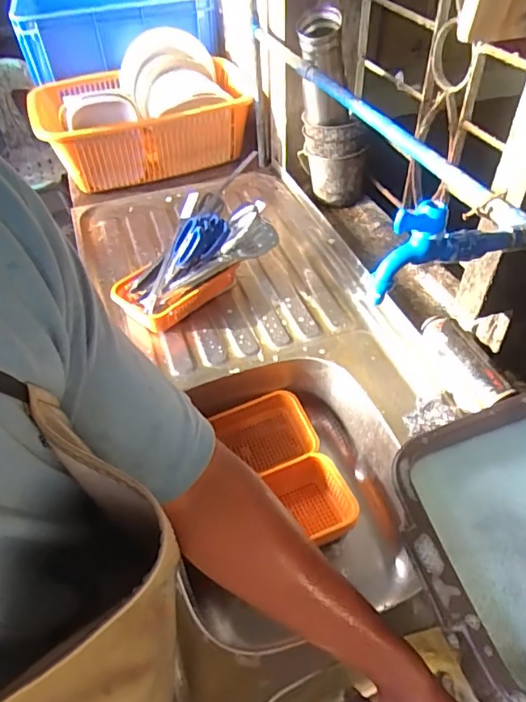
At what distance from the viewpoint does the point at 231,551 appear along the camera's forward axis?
0.425 metres

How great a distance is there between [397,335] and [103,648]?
2.035 feet

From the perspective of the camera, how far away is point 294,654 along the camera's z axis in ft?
1.727

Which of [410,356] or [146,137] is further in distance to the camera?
[146,137]

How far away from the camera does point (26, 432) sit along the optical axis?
0.821ft

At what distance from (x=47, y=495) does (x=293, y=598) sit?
25.1 cm

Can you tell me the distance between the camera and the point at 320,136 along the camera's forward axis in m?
0.959

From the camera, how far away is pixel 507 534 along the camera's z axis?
43.1 cm

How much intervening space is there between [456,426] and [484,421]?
30mm

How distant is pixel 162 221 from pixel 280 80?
0.373 metres

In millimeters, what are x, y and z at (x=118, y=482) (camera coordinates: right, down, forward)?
(-74, 67, 253)

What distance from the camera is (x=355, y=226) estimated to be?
3.347 ft

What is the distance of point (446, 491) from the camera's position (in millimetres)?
460

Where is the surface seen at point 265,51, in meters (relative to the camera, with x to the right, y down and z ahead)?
(0.004, -0.591, 0.985)

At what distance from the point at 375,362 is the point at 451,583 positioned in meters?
0.433

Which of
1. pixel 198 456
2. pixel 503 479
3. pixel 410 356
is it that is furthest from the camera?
pixel 410 356

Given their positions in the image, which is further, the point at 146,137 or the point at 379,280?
the point at 146,137

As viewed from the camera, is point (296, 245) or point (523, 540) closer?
point (523, 540)

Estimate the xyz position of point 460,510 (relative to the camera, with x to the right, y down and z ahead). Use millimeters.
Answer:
(179, 144, 446)

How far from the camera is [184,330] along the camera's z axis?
0.853m

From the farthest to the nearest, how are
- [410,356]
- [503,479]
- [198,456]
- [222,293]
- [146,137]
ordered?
1. [146,137]
2. [222,293]
3. [410,356]
4. [503,479]
5. [198,456]

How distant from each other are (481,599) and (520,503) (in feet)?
0.326

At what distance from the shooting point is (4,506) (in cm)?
23.4
